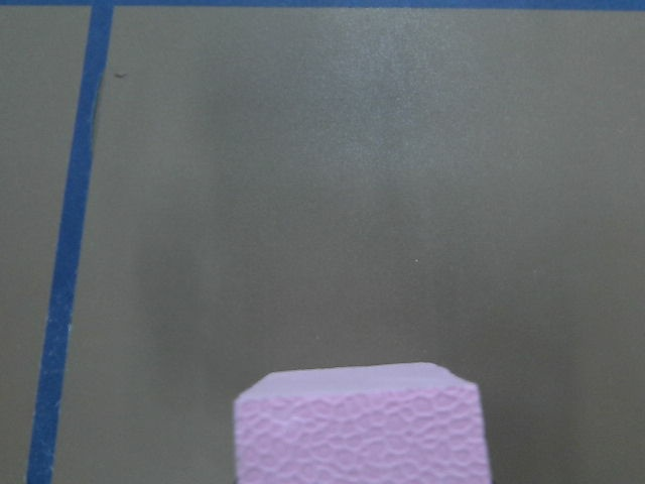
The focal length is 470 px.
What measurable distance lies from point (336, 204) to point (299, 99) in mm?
48

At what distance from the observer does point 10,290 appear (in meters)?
0.189

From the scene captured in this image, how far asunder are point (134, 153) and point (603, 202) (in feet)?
0.630

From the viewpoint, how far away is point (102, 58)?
0.665ft

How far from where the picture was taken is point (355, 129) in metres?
0.193

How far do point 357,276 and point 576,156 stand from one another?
0.332 ft

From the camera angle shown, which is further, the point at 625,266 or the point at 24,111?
the point at 24,111

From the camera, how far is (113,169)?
19.5 centimetres

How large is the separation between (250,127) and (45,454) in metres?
0.152

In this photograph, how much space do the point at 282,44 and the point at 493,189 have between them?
108mm

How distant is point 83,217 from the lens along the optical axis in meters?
0.192

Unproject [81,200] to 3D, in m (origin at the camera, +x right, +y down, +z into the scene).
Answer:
(-0.101, -0.017, 0.193)

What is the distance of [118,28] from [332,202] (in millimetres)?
123

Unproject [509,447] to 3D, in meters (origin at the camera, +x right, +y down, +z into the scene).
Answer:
(0.069, 0.077, 0.172)

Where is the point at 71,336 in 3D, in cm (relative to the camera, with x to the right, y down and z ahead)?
(-10.0, 3.8, 18.5)

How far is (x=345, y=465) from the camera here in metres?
0.110

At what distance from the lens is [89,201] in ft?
0.633

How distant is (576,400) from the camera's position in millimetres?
174

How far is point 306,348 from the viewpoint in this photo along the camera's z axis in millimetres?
180

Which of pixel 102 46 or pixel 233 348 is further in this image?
pixel 102 46

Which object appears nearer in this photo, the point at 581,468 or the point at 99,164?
the point at 581,468
